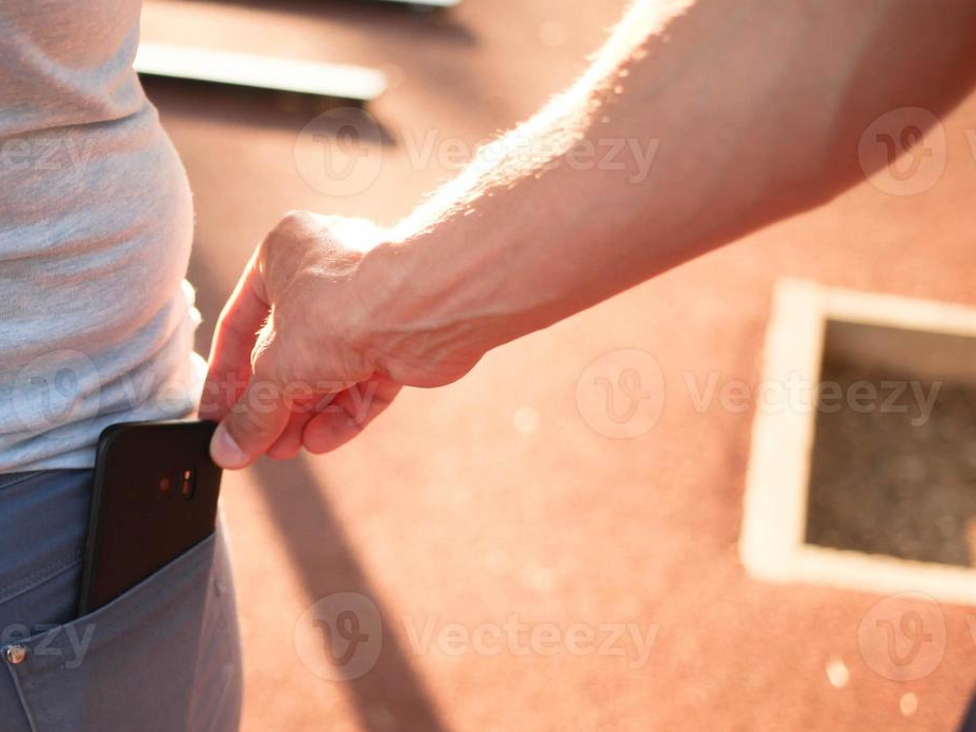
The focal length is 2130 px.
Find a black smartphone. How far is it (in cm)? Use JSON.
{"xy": [146, 503], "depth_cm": 101.8}
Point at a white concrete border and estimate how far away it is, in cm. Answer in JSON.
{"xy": [794, 432], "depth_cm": 251.3}
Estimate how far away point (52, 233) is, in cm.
93.9
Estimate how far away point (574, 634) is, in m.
2.21
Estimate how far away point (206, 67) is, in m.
3.48
